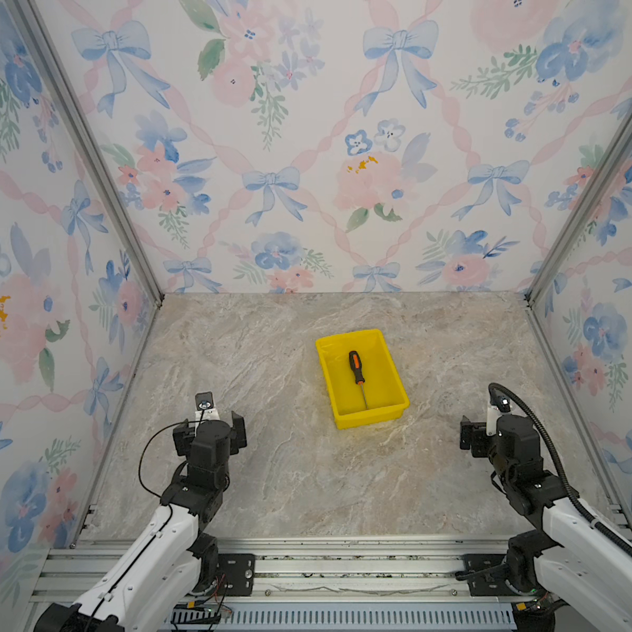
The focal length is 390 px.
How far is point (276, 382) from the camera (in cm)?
103.3
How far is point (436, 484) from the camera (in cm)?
86.9
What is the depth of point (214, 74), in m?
0.799
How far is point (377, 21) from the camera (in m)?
0.739
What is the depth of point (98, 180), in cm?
92.8
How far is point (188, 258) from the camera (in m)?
1.161
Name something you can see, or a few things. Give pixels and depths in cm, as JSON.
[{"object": "black orange handled screwdriver", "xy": [355, 360], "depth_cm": 103.8}, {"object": "yellow plastic bin", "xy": [386, 397], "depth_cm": 99.9}]
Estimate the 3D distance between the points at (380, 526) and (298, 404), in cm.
33.6
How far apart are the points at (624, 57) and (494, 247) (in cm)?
47.1
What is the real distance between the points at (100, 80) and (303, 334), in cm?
73.0
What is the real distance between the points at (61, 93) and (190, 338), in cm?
61.6
